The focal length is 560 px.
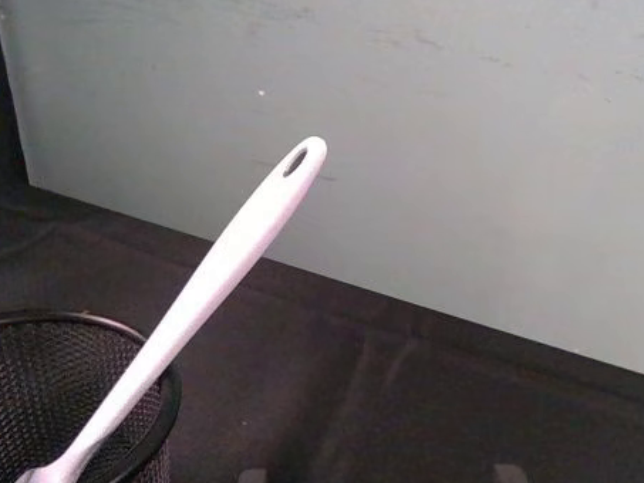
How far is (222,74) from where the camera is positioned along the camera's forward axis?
0.73 m

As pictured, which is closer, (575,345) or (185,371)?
(185,371)

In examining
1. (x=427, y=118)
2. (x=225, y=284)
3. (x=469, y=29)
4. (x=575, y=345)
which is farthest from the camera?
(x=575, y=345)

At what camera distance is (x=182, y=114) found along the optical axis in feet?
2.57

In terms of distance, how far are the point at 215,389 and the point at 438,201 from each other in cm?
45.2

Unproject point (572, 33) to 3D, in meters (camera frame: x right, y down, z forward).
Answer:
(0.253, -0.210, 0.569)

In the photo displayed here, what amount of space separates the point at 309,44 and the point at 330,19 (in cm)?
3.9

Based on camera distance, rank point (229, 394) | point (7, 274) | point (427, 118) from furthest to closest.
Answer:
point (427, 118) → point (7, 274) → point (229, 394)

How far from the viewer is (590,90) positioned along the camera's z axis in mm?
583

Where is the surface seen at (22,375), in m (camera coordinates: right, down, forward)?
(-0.106, 0.048, 0.197)

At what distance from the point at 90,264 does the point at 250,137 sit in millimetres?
392

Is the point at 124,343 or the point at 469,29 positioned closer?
the point at 124,343

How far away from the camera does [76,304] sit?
1.204 ft

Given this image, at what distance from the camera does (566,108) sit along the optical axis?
598mm

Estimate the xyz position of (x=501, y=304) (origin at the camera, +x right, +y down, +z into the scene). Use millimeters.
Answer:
(235, 84, 724)

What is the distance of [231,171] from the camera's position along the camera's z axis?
792 millimetres

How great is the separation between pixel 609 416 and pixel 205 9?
2.072 feet

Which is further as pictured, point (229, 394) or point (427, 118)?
point (427, 118)

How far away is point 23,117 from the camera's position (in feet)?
2.94

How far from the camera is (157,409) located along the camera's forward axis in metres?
0.18

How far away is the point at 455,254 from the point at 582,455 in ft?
1.43

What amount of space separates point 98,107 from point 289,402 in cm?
66.6

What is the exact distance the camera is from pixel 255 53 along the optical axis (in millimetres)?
707
